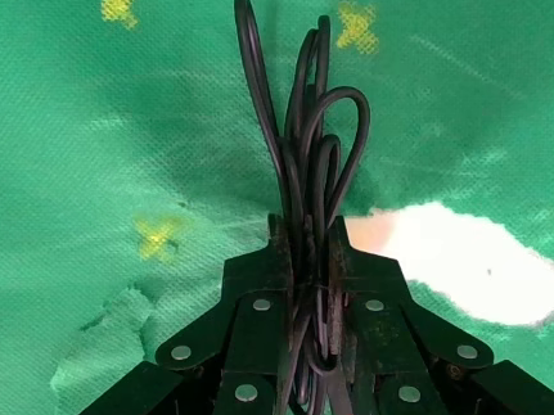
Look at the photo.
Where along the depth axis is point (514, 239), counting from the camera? It's about 0.174 m away.
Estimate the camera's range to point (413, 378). That's 0.091 m.
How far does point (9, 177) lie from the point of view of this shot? I'd say 0.166 m.
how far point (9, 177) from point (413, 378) The distance is about 0.132 m.
